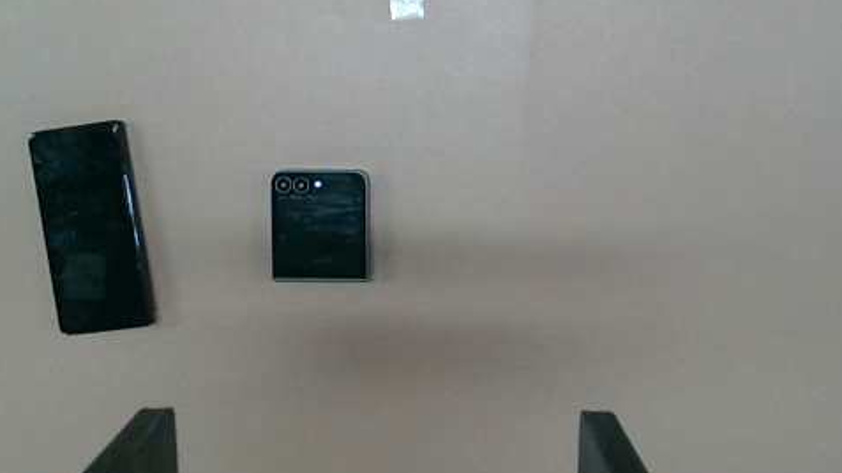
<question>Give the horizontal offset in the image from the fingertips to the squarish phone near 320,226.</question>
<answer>0.066 metres left</answer>
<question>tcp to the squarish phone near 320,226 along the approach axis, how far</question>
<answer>0.349 metres</answer>
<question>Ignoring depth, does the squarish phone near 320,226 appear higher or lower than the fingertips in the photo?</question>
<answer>higher</answer>
